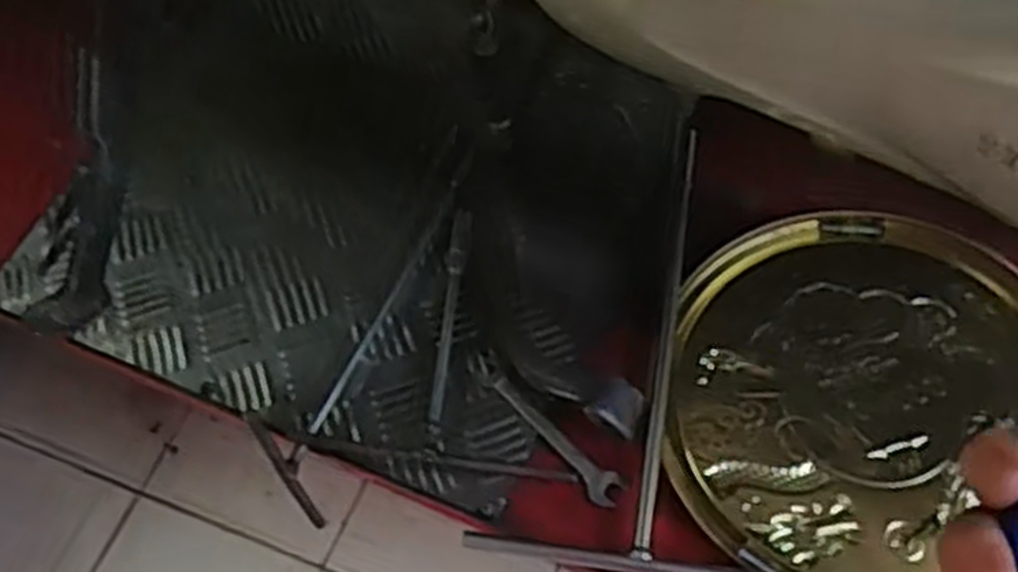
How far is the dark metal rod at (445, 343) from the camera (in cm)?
67.0
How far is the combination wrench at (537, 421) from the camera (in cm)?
63.7
